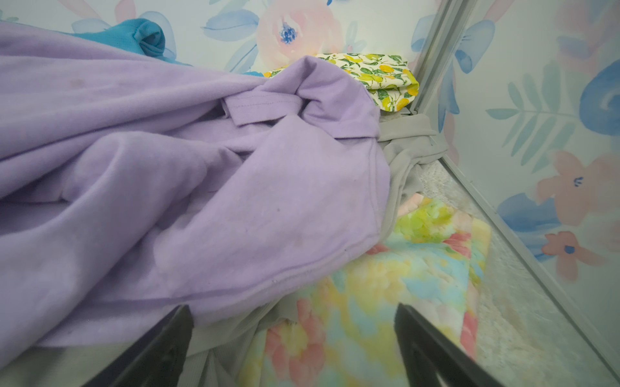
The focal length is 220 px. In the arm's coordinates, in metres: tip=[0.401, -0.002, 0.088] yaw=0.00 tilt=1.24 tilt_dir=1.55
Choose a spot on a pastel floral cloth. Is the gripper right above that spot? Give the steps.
Pastel floral cloth: pixel (339, 348)
Spot straight below the gripper: (287, 350)
Error right in the picture: about 0.033 m
Error up in the picture: about 0.001 m
Picture right, in the arm's axes = (cos(yaw), sin(yaw)) = (cos(0.00), sin(0.00)) = (1.000, 0.000)
Picture up, in the arm's axes = (-sin(yaw), cos(yaw)) = (0.000, 1.000)
Move = error right * picture right + error up * picture up = 0.033 * (1.000, 0.000) + 0.001 * (0.000, 1.000) = (0.033, 0.001) m
Target = tip + move = (0.401, -0.002) + (0.033, 0.001) = (0.434, -0.001) m
Length of the move = sqrt(0.033^2 + 0.001^2) = 0.033 m
Lined up (within 0.02 m)? 0.033 >= 0.02, so no
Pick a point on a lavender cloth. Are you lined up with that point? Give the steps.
Lavender cloth: pixel (164, 204)
Spot straight below the gripper: (287, 350)
Error right in the picture: about -0.064 m
Error up in the picture: about 0.042 m
Picture right, in the arm's axes = (cos(yaw), sin(yaw)) = (cos(0.00), sin(0.00)) = (1.000, 0.000)
Picture up, in the arm's axes = (-sin(yaw), cos(yaw)) = (0.000, 1.000)
Move = error right * picture right + error up * picture up = -0.064 * (1.000, 0.000) + 0.042 * (0.000, 1.000) = (-0.064, 0.042) m
Target = tip + move = (0.401, -0.002) + (-0.064, 0.042) = (0.337, 0.040) m
Length of the move = sqrt((-0.064)^2 + 0.042^2) = 0.077 m
Lined up (within 0.02 m)? 0.077 >= 0.02, so no
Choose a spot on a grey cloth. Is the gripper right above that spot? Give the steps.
Grey cloth: pixel (420, 147)
Spot straight below the gripper: (287, 350)
Error right in the picture: about 0.180 m
Error up in the picture: about 0.217 m
Picture right, in the arm's axes = (cos(yaw), sin(yaw)) = (cos(0.00), sin(0.00)) = (1.000, 0.000)
Picture up, in the arm's axes = (-sin(yaw), cos(yaw)) = (0.000, 1.000)
Move = error right * picture right + error up * picture up = 0.180 * (1.000, 0.000) + 0.217 * (0.000, 1.000) = (0.180, 0.217) m
Target = tip + move = (0.401, -0.002) + (0.180, 0.217) = (0.581, 0.215) m
Length of the move = sqrt(0.180^2 + 0.217^2) = 0.282 m
Lined up (within 0.02 m)? 0.282 >= 0.02, so no
